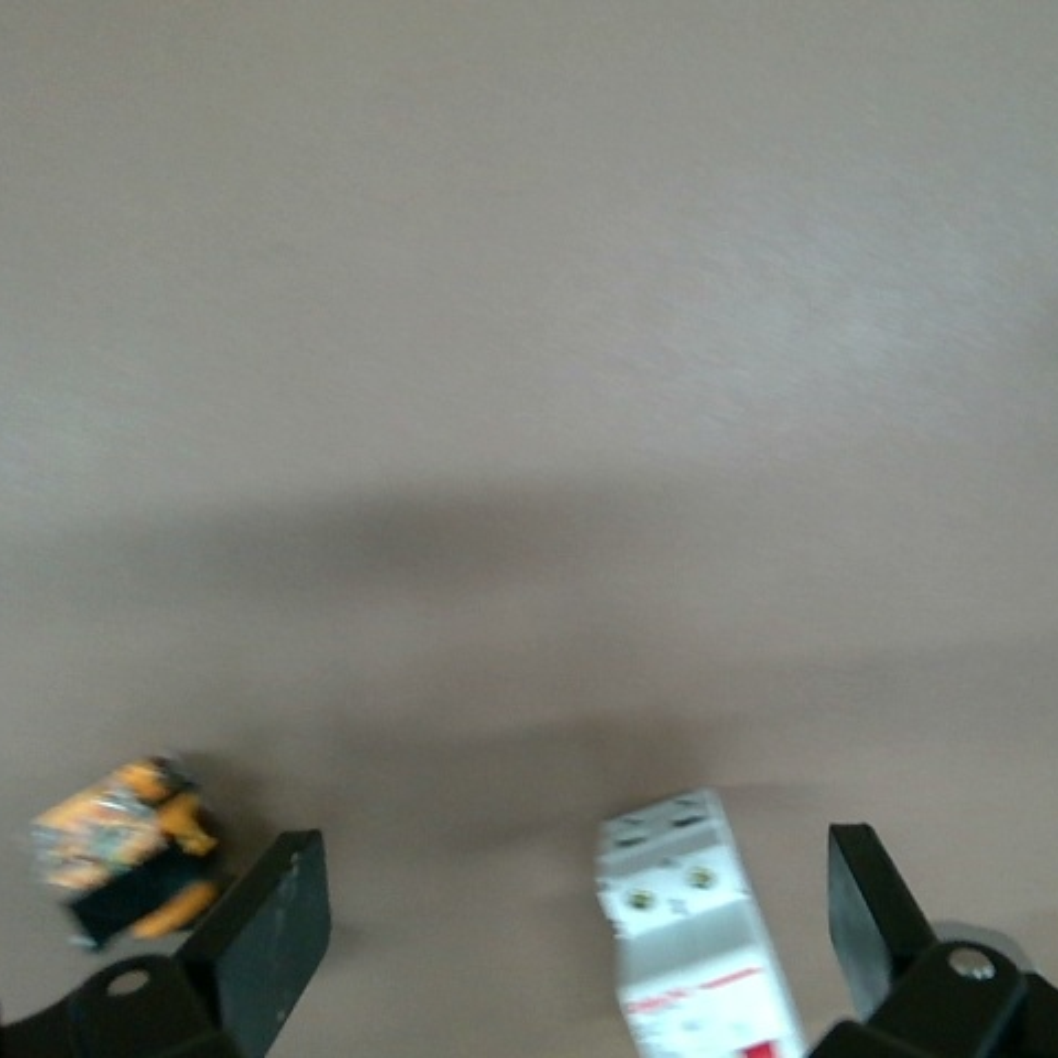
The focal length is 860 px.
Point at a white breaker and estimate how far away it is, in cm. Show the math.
Pixel: (688, 926)
Edge pixels: (618, 970), (763, 917)
Apparent size = √((763 - 618)² + (970 - 917)²) = 154 px
Real size ≈ 4.0 cm
Depth = focal length × real size / apparent size = 860 × 4.0 / 154 = 22.3 cm
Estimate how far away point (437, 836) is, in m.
0.269
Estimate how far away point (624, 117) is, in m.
0.242
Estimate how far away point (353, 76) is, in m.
0.239
